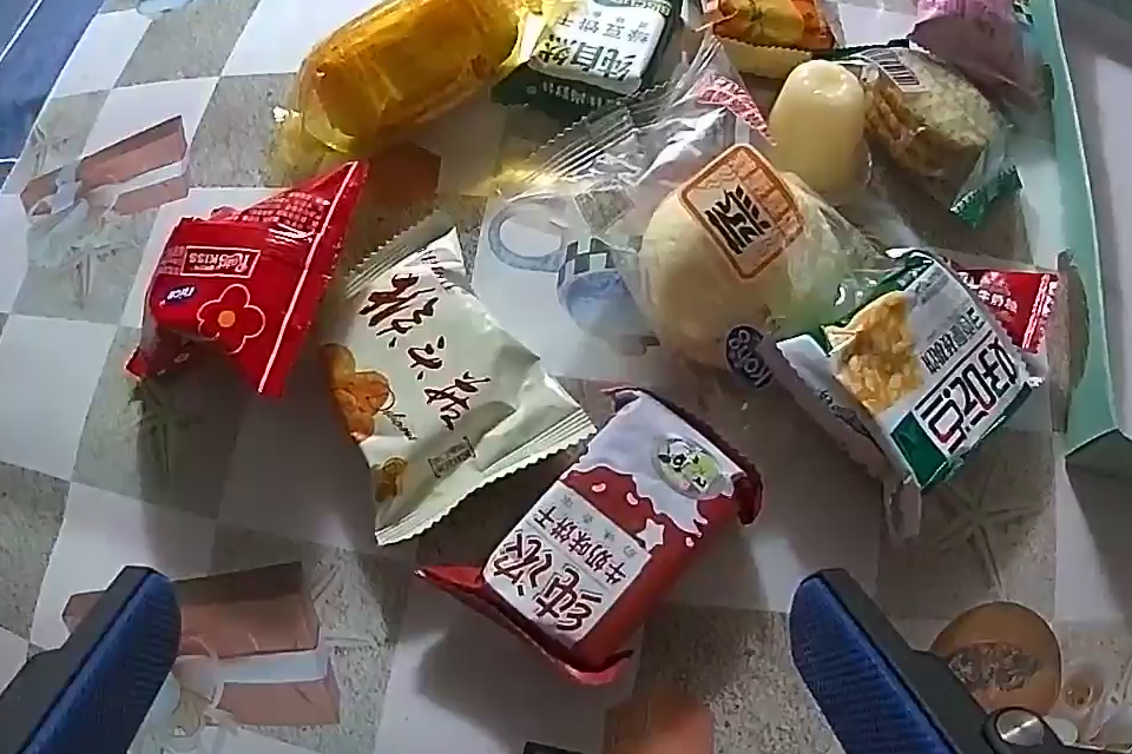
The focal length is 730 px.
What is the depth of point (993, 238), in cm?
20.6
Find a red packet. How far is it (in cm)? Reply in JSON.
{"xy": [237, 283], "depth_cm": 19.3}
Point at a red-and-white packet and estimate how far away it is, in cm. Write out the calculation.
Position in the image: (657, 484)
Opposite edges: (513, 629), (693, 420)
Size in pixels = √((693 − 513)² + (629 − 420)²) = 276 px
Real size ≈ 6.9 cm
Depth = focal length × real size / size in pixels = 730 × 6.9 / 276 = 18.2 cm
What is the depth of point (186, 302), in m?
0.195
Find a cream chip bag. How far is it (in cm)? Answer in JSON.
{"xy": [447, 404], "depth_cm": 19.7}
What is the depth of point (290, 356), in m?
0.190
